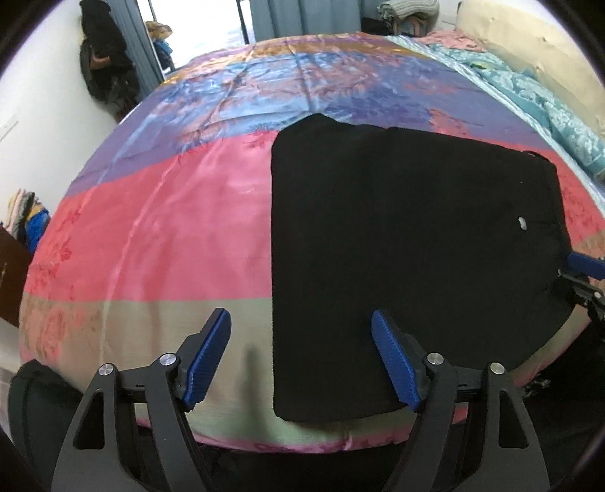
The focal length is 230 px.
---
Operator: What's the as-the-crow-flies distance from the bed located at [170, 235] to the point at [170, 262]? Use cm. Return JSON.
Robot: {"answer_cm": 3.7}
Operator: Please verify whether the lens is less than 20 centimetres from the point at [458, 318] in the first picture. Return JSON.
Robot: {"answer": true}
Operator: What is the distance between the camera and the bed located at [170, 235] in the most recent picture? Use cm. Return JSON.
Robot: {"answer_cm": 22.1}
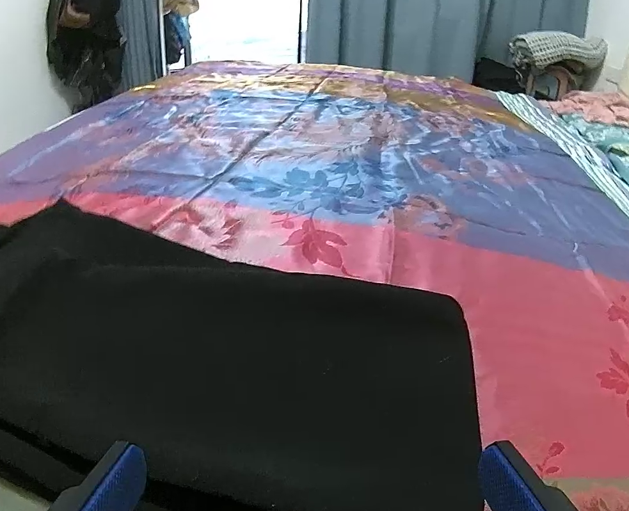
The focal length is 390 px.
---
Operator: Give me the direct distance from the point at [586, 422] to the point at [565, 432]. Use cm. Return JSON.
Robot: {"answer_cm": 2.0}
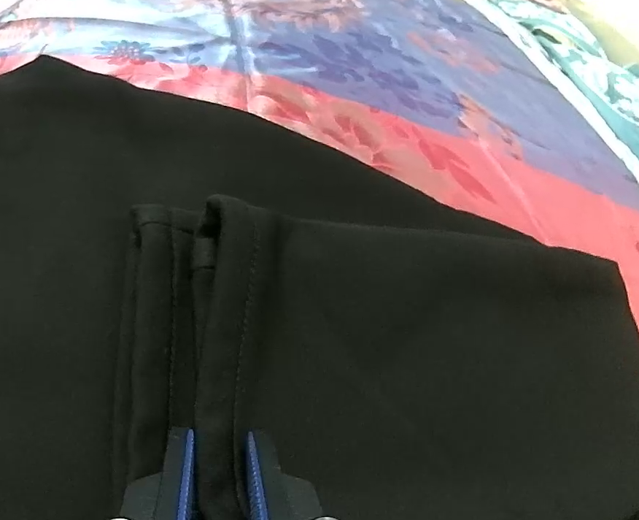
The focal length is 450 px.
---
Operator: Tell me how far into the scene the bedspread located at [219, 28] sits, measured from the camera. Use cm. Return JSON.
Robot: {"answer_cm": 34.8}
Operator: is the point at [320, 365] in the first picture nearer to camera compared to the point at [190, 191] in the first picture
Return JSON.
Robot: {"answer": true}
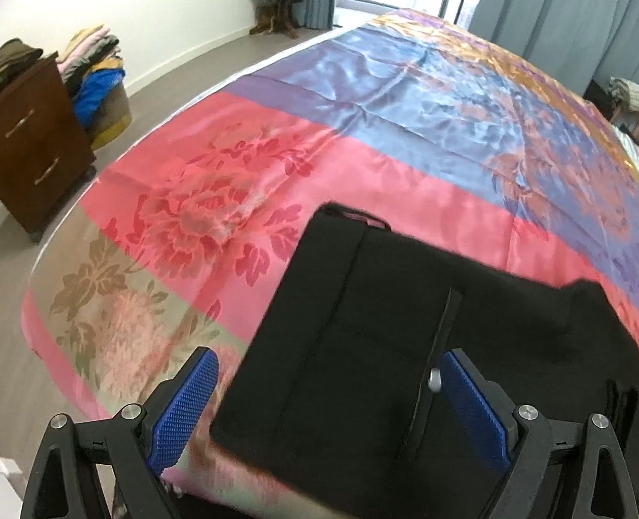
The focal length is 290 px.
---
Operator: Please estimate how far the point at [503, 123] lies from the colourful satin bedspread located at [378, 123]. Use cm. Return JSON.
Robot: {"answer_cm": 28.4}
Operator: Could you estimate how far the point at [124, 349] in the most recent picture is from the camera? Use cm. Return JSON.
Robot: {"answer_cm": 17.2}
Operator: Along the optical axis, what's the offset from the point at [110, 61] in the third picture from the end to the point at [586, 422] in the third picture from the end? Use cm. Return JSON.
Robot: {"answer_cm": -196.2}
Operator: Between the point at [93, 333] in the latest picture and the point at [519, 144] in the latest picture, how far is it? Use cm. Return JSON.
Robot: {"answer_cm": 62.2}
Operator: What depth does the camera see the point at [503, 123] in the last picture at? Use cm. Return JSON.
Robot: {"answer_cm": 42.0}
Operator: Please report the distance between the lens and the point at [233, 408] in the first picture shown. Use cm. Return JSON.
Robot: {"answer_cm": 12.9}
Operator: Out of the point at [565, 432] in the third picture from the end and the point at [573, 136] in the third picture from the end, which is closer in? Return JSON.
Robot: {"answer": "point at [565, 432] in the third picture from the end"}
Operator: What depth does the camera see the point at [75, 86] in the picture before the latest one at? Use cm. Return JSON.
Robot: {"answer_cm": 17.7}
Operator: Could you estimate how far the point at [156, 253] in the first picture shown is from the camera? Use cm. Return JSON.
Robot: {"answer_cm": 20.9}
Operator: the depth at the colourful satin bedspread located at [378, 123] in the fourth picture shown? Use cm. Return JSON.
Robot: {"answer_cm": 34.5}
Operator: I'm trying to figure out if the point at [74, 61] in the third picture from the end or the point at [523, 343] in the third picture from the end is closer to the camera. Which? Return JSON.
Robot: {"answer": "point at [523, 343] in the third picture from the end"}
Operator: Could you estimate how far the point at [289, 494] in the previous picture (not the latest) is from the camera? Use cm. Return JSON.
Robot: {"answer_cm": 8.5}
